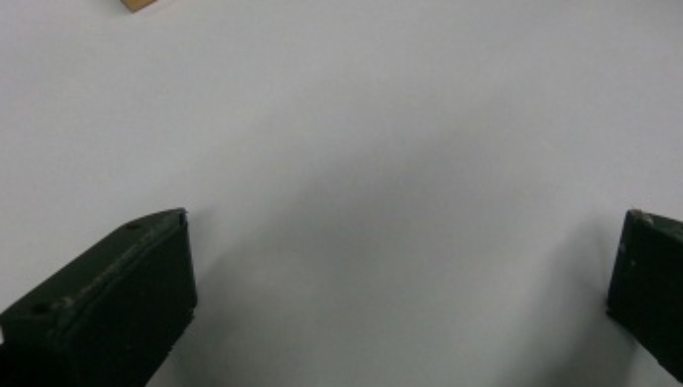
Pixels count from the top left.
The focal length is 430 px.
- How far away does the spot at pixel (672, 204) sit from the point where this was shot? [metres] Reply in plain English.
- Somewhere near 0.107 m.
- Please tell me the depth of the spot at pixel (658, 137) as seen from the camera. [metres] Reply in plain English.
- 0.116 m or so.
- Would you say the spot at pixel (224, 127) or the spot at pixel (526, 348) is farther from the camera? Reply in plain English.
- Looks like the spot at pixel (224, 127).
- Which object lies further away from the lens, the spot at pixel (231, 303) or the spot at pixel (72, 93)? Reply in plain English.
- Looks like the spot at pixel (72, 93).
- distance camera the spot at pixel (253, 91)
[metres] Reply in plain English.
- Approximately 0.128 m.
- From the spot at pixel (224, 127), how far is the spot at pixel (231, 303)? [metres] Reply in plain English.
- That's roughly 0.050 m.
